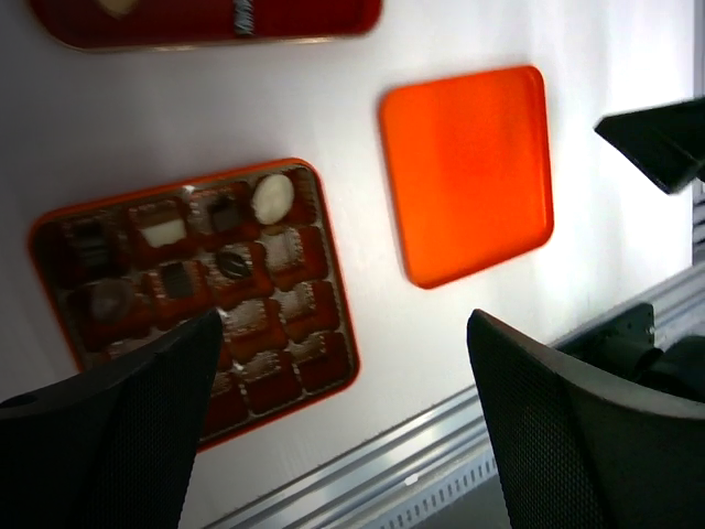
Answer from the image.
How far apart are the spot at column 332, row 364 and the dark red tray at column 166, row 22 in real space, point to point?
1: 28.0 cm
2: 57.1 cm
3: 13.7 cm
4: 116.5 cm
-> 1: 28.0 cm
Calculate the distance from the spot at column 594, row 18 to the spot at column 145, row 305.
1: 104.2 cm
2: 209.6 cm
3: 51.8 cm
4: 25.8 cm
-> 3: 51.8 cm
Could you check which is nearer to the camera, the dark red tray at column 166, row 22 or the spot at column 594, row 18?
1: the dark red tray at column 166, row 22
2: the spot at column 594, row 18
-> 1: the dark red tray at column 166, row 22
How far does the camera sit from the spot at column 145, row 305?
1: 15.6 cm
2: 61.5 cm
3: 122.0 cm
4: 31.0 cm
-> 4: 31.0 cm
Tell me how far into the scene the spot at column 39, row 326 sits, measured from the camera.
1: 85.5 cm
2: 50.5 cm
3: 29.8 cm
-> 3: 29.8 cm
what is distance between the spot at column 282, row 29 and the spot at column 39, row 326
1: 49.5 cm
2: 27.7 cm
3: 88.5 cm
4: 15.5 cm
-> 2: 27.7 cm
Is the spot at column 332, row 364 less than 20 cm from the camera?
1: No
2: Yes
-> 1: No
